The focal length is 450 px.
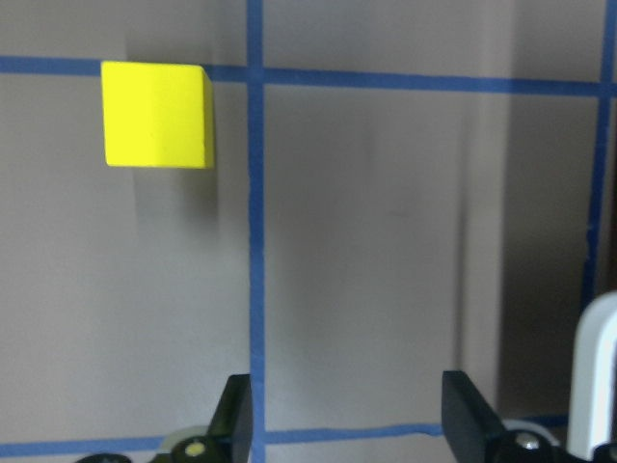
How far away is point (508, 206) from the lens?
0.312 meters

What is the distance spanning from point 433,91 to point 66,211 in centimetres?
24.5

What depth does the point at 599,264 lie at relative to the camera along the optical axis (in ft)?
1.074

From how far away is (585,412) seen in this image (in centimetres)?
16.9

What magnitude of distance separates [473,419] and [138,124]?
0.199 metres

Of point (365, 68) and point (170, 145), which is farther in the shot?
point (365, 68)

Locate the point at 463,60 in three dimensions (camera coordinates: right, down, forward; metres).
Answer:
(0.100, -0.114, 0.294)

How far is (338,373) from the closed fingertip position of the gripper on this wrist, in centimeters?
15.8

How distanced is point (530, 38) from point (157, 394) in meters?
0.344

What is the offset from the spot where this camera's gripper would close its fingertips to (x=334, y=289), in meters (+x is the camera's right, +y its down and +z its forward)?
(0.003, -0.019, 0.144)

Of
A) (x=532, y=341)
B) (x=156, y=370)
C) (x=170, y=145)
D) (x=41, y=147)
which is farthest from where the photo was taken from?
(x=532, y=341)

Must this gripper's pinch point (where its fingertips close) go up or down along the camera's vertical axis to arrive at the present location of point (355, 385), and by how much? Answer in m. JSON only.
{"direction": "down", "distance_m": 0.050}

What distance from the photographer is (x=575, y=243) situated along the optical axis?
32.2cm

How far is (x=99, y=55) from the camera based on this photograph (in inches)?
10.43

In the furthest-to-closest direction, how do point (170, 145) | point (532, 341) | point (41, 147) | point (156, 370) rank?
1. point (532, 341)
2. point (156, 370)
3. point (41, 147)
4. point (170, 145)

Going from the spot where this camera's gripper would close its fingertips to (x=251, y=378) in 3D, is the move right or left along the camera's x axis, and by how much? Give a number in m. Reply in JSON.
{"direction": "left", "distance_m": 0.053}

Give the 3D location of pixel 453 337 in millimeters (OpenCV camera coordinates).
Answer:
(102, 74, 320)

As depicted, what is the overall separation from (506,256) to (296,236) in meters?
0.150

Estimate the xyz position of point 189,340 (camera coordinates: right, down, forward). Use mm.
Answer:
(-80, 71, 296)

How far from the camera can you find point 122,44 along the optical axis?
0.266m

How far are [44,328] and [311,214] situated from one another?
185 millimetres

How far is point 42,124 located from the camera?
0.874ft

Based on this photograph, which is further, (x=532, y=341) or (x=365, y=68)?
(x=532, y=341)

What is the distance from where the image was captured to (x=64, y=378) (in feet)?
0.947

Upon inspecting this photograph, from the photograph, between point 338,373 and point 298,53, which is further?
point 338,373

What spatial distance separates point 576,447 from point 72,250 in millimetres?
283

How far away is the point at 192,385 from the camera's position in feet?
0.984
